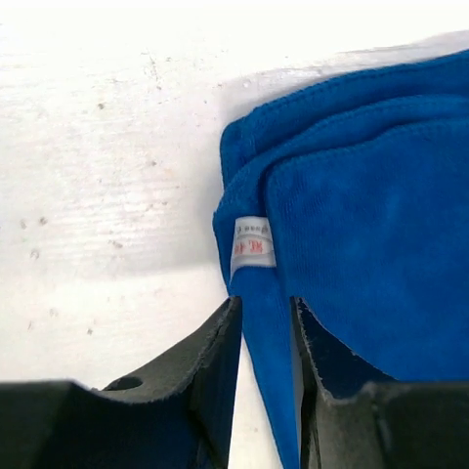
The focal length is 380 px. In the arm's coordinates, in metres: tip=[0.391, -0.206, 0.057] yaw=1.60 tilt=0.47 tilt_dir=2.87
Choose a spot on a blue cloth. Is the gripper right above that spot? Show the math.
Blue cloth: at (408, 183)
Where the gripper would land: (261, 277)
Error right in the image ≈ 0.059 m
Error up in the image ≈ 0.041 m
Image right, in the arm's axes = (cos(yaw), sin(yaw)) = (cos(1.60), sin(1.60)) = (-0.029, 1.000)
Image up, in the arm's axes = (-sin(yaw), cos(yaw)) = (-1.000, -0.029)
Move = error right × image right + error up × image up = 0.059 × (-0.029, 1.000) + 0.041 × (-1.000, -0.029) = (-0.043, 0.058) m
Goal = tip + move = (0.391, -0.206) + (-0.043, 0.058) = (0.348, -0.148) m
Distance to move = √((-0.043)² + 0.058²) = 0.072 m
Lined up (within 0.02 m)? 0.072 ≥ 0.02, so no
